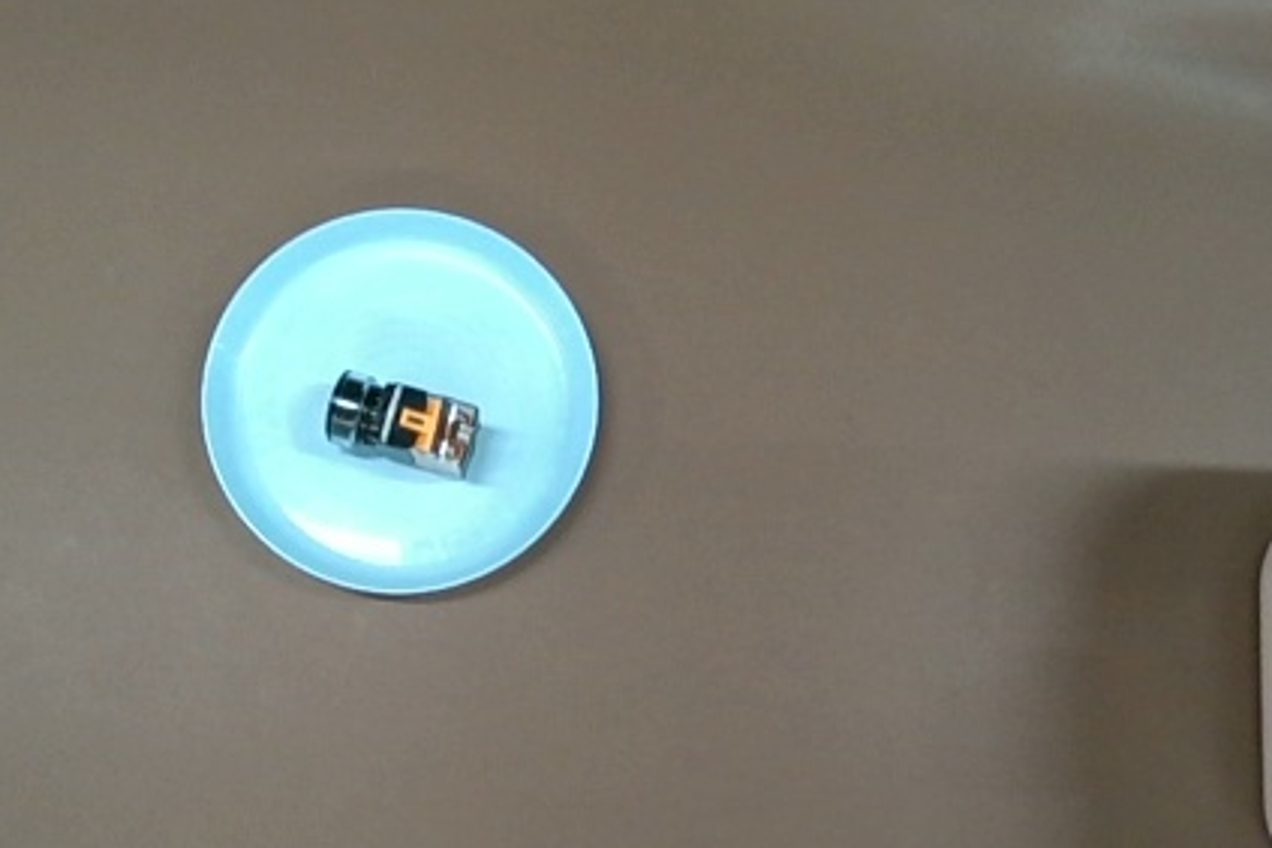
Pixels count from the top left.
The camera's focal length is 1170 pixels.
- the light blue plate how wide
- about 18.5 centimetres
